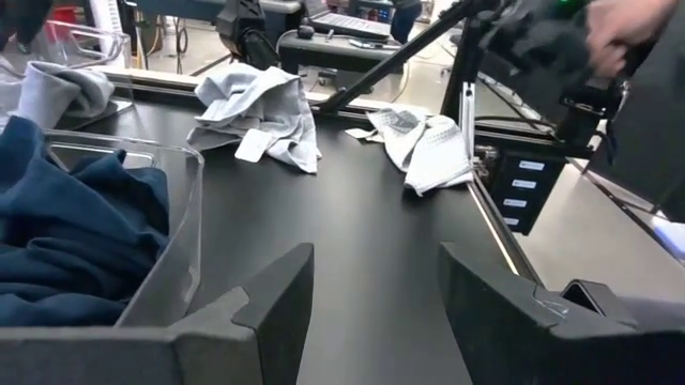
Tell me the distance from the camera to the point at (x=273, y=222). Give it in centimeters.
Answer: 36.7
Depth comparison between the point at (x=260, y=282) and the point at (x=437, y=335): which is farther?
Answer: point at (x=437, y=335)
what is distance of the point at (x=23, y=102) to the camera
Give it in centimeters.
Answer: 38.9
